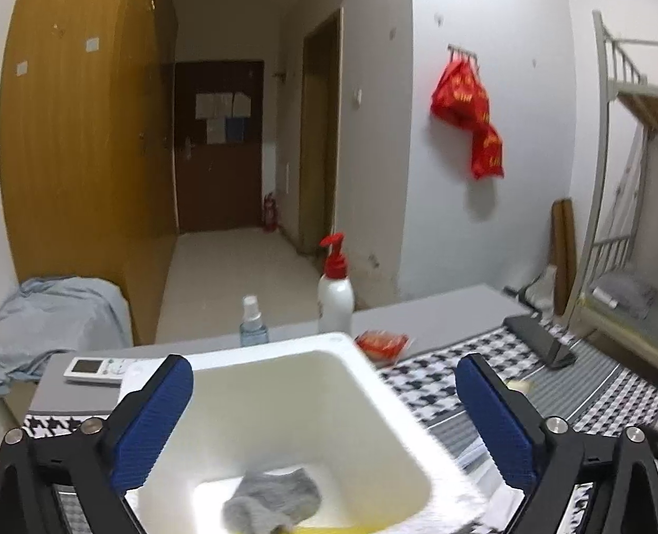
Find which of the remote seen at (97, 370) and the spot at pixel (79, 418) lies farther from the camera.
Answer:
The remote seen at (97, 370).
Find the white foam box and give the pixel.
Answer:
(390, 428)
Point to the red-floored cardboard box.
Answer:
Not in frame.
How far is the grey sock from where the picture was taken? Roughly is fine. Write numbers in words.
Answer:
Nine inches.
